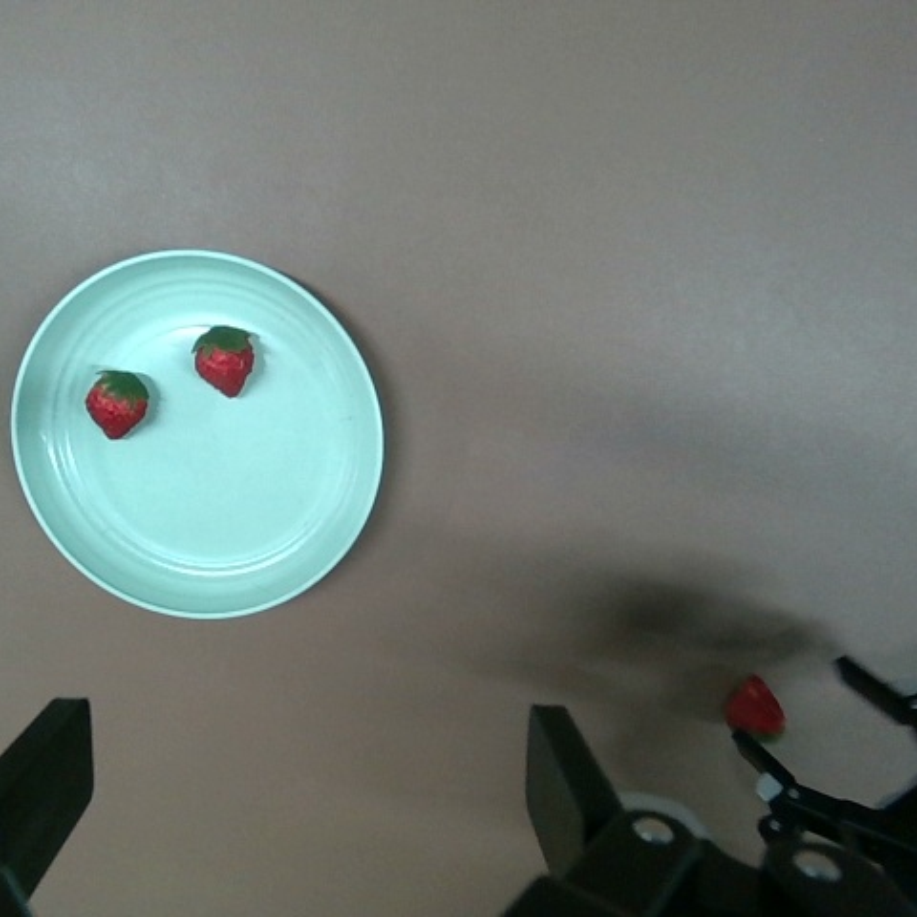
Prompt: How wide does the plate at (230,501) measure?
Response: 198 millimetres.

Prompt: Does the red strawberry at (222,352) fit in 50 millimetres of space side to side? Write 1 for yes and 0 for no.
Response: 1

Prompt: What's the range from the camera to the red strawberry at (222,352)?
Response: 371 millimetres.

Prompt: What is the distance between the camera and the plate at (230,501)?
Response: 416 millimetres.

